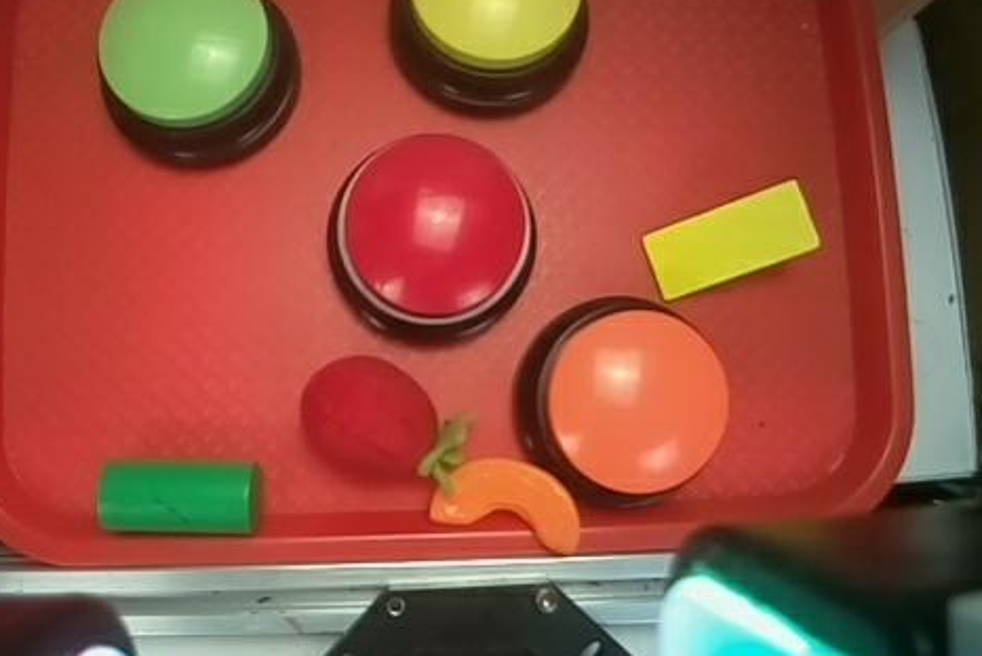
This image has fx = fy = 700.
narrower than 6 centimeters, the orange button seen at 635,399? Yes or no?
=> no
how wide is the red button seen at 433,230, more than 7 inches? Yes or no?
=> no
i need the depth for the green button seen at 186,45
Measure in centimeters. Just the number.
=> 26.9
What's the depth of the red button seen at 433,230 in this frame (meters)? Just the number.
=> 0.262
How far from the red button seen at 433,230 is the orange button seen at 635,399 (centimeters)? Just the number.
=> 10.0
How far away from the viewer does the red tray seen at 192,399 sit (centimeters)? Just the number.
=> 29.1
